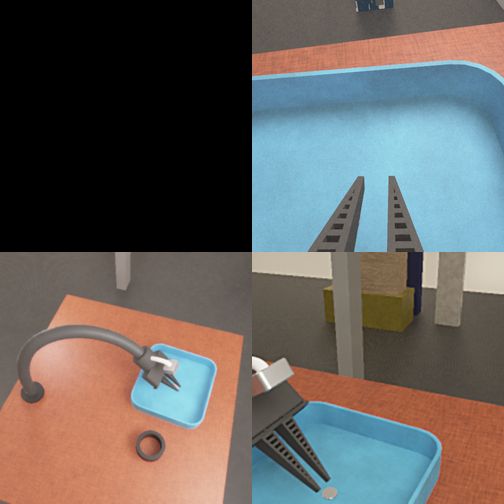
Query: At what distance from the camera does pixel (433, 213) appear? Roughly is fine.
Result: 17 centimeters
Query: Quick one: depth of the tray at (377, 133)? Roughly is fine.
Result: 22 centimeters
Query: Could you check if pixel (398, 0) is closer to the camera than 100 centimeters? Write 1 for yes and 0 for no.
Result: 0
Query: Tell me the distance from the viewpoint to pixel (451, 76). Roughly is fine.
Result: 21 centimeters
Query: How far is the tray at (377, 133) located from pixel (433, 213)? Roughly is fine.
Result: 9 centimeters
